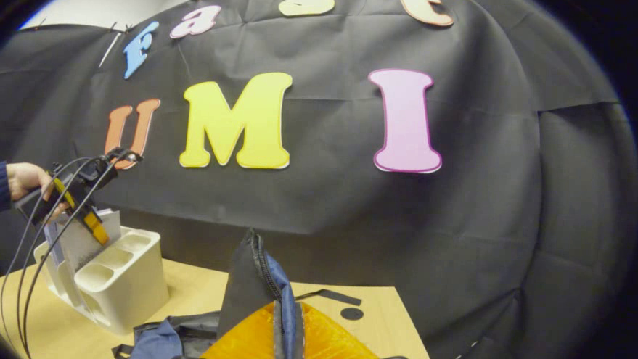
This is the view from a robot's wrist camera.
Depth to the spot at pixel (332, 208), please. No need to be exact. approximately 0.57 m
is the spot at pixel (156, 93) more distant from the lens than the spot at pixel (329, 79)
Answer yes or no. yes
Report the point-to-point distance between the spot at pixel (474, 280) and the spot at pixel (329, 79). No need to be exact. approximately 0.73 m
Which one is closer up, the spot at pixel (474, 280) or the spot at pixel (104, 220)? the spot at pixel (104, 220)
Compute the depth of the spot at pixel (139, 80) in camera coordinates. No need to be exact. approximately 0.70 m
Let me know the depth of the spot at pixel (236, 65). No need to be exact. approximately 0.64 m
